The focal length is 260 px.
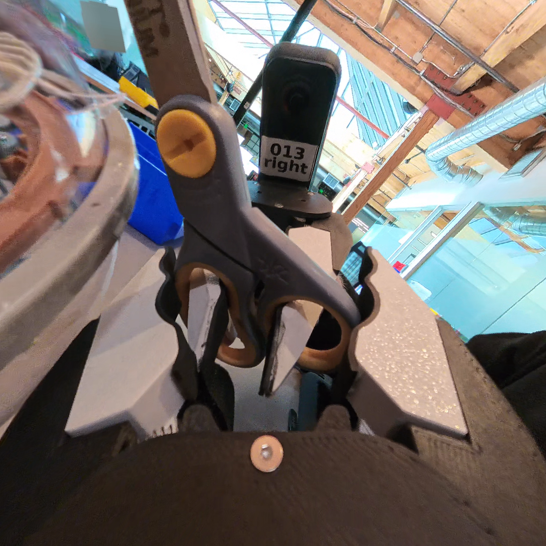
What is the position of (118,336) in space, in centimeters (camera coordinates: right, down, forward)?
(-4.6, 1.9, 7.8)

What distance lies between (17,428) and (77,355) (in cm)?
1.9

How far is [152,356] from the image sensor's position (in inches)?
2.83

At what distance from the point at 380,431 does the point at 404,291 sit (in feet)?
0.17

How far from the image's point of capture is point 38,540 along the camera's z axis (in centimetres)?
3.9

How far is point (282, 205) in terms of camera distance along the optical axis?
0.17 metres

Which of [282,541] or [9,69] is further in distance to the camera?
[9,69]

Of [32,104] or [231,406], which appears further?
[231,406]

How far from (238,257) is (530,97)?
10.438 feet

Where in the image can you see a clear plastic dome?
(23, 168)

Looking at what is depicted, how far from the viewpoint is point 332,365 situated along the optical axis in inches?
4.45

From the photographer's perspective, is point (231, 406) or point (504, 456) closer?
point (504, 456)

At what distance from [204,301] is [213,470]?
0.190 ft

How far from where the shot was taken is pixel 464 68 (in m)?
3.18

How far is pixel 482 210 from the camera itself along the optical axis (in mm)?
3725

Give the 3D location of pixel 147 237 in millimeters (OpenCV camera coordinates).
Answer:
(-201, -55, 413)

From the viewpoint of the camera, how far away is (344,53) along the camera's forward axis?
4.29 metres

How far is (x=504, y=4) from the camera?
2.48m
